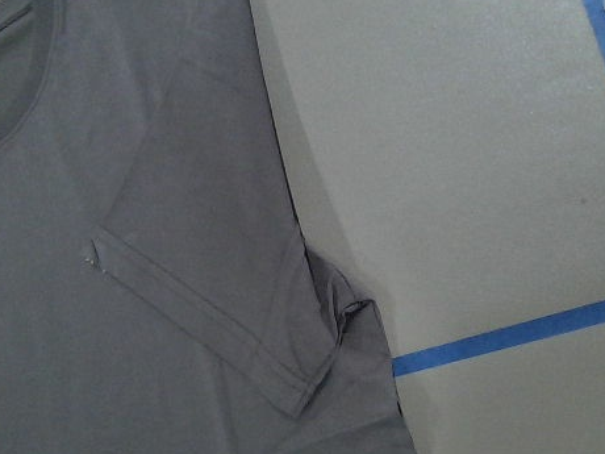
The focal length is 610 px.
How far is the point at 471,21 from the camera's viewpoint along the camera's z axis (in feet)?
1.017

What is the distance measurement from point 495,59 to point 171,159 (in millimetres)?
193

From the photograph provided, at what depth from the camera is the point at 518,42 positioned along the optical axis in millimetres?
299

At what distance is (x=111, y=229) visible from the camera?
38.7 centimetres

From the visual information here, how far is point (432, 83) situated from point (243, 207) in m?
0.124

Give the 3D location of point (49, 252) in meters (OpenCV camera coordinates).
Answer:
(-0.163, 0.017, 0.406)

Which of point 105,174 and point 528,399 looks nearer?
point 528,399

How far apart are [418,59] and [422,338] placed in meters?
0.145

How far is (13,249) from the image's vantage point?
1.374 feet

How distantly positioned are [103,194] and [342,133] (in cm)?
16.1

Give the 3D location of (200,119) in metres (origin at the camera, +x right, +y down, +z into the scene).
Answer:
(-0.060, -0.064, 0.369)

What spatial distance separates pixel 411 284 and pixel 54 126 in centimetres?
26.0

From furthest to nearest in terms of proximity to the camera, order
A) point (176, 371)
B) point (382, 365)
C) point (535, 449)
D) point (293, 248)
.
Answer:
point (176, 371)
point (293, 248)
point (382, 365)
point (535, 449)

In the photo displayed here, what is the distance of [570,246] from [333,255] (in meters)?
0.120

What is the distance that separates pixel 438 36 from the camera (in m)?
0.316

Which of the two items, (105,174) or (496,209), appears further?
(105,174)

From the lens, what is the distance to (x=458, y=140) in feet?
1.005

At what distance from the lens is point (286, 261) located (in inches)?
13.25

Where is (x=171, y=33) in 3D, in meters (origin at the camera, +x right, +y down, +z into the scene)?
(-0.079, -0.117, 0.383)

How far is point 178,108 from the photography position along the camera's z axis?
37.6 centimetres

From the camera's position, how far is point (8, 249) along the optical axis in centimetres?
42.0

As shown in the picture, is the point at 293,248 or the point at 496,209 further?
the point at 293,248

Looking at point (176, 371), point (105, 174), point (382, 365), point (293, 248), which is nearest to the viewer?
point (382, 365)
